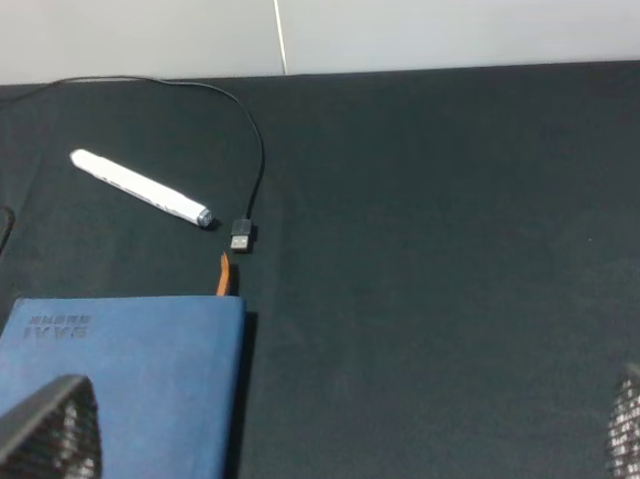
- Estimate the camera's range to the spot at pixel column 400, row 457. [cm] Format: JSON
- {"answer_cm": 38.7}
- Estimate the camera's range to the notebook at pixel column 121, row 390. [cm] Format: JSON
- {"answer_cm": 40.9}
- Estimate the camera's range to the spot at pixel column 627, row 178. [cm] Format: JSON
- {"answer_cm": 52.6}
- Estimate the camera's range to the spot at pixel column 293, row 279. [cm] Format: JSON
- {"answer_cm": 48.4}
